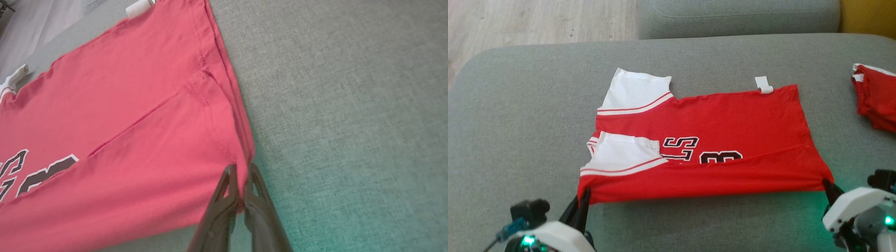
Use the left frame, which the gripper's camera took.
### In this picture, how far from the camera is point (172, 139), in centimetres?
Close to 14.7 centimetres.

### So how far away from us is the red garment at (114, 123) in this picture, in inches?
The red garment at (114, 123) sits about 7.1 inches away.

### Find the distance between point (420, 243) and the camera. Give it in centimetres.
8.6 centimetres, roughly.

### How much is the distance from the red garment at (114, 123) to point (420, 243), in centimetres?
Approximately 21.6 centimetres.

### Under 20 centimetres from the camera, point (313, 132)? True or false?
true

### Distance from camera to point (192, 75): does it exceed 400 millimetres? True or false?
false

